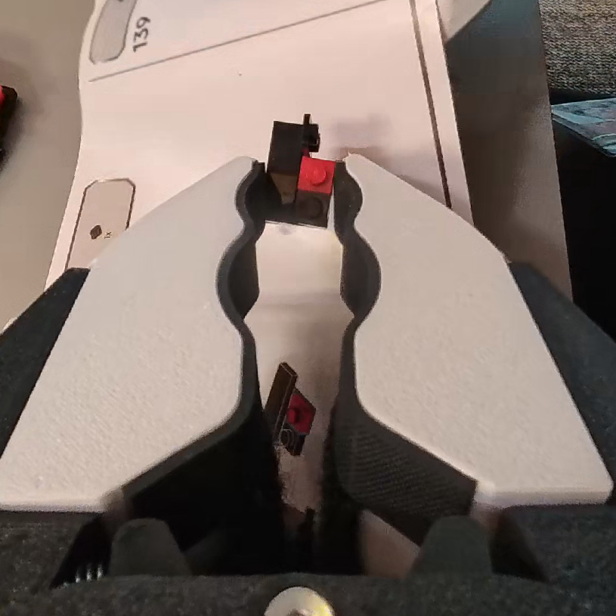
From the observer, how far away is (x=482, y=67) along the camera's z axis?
202mm

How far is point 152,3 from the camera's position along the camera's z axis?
0.188 meters

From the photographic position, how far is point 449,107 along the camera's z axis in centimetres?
14.6

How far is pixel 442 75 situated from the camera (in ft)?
0.474

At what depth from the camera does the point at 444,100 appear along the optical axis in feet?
0.479

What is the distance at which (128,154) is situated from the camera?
0.642 feet

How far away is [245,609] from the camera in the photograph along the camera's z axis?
5.6 cm
